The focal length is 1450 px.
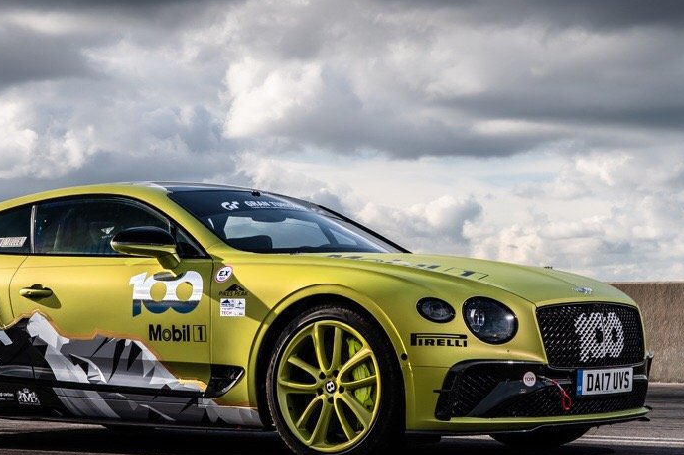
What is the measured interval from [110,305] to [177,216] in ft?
1.87

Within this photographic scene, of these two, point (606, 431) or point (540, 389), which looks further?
point (606, 431)

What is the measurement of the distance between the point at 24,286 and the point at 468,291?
2.54m

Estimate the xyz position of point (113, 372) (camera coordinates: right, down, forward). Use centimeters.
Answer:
(-115, 73, 735)

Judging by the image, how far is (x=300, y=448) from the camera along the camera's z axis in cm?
674

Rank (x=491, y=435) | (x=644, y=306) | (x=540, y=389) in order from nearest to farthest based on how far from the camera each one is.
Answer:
(x=540, y=389) < (x=491, y=435) < (x=644, y=306)

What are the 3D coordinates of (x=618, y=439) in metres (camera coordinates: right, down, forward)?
(1.52, 1.17, 8.01)

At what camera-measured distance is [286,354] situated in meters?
6.76

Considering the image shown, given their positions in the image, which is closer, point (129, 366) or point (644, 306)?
point (129, 366)

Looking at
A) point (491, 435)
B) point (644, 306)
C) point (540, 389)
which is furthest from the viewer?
point (644, 306)

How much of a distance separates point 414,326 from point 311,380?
24.2 inches

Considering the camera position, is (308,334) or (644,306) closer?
(308,334)

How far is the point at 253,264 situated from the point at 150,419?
0.95m

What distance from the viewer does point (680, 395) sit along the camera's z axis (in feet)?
40.4

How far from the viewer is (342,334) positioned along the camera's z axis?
6.67 meters

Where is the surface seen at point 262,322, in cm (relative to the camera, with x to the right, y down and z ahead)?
(-38, 45, 689)

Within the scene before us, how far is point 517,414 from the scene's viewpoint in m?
6.47

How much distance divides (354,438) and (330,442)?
0.15 m

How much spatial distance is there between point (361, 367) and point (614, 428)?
288 centimetres

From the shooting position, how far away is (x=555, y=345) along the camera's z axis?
663cm

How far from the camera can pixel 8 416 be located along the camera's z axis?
7.71 meters

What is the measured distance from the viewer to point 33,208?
26.6 feet

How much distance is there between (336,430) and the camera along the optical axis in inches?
265
